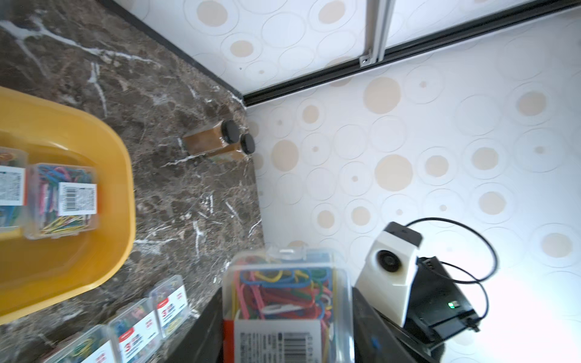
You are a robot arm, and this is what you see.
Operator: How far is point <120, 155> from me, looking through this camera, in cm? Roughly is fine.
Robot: Maybe 23 cm.
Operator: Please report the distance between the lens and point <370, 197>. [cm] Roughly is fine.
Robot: It's roughly 64 cm from the lens.
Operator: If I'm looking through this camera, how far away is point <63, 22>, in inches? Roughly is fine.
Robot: Maybe 10 in.
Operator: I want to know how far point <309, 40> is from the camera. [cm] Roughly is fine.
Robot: Roughly 52 cm.
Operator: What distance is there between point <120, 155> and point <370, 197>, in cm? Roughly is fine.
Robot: I'd say 61 cm.
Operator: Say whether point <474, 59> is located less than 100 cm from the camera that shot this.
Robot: yes
